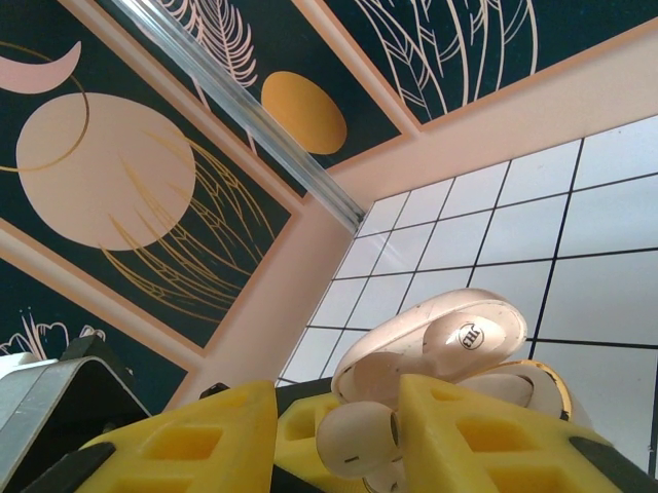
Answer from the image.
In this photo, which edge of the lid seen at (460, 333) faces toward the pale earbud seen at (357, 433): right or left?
left

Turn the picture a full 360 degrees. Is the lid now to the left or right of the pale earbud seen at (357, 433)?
right

